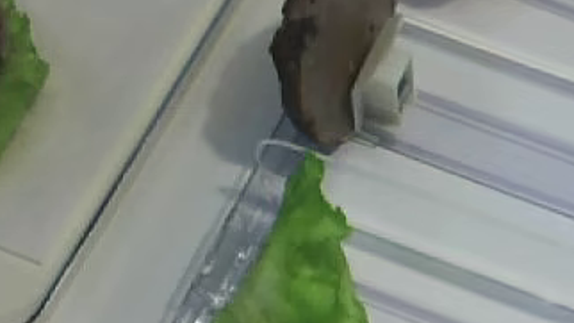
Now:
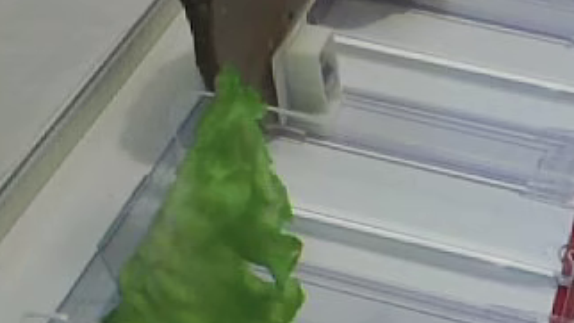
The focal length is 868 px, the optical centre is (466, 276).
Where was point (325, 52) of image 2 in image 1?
[402, 75]
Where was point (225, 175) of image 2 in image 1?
[311, 275]
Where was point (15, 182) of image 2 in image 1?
[111, 182]
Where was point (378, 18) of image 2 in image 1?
out of view
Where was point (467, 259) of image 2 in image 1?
[519, 292]
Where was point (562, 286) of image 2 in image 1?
out of view
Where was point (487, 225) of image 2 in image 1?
[541, 256]
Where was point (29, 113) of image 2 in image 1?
[119, 97]
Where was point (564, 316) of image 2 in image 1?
out of view
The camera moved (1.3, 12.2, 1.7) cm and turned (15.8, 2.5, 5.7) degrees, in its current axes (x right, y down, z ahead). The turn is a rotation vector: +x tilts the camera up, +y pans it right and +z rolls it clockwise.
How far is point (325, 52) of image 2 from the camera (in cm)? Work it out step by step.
Match in image 1: (402, 75)
Lens distortion: small
With the camera's turn undone = (402, 75) rotated by (-15.8, -2.5, -5.7) degrees = (358, 326)
Disparity in y = 326 - 52 = 274 px
Pixels from centre = 326 - 276 = 50 px
Depth = (focal length * move down - pixels from centre * move ahead) / disparity = (868 * 12.2 - 50 * 1.7) / 274 = (10589.6 - 85) / 274 = 10504.6 / 274 = 38.3 cm
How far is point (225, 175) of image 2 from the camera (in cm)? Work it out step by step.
Match in image 1: (311, 275)
Lens distortion: small
With the camera's turn undone = (311, 275) rotated by (-15.8, -2.5, -5.7) degrees = (277, 540)
Disparity in y = 540 - 175 = 365 px
Pixels from centre = 540 - 276 = 264 px
Depth = (focal length * move down - pixels from centre * move ahead) / disparity = (868 * 12.2 - 264 * 1.7) / 365 = (10589.6 - 448.8) / 365 = 10140.8 / 365 = 27.8 cm
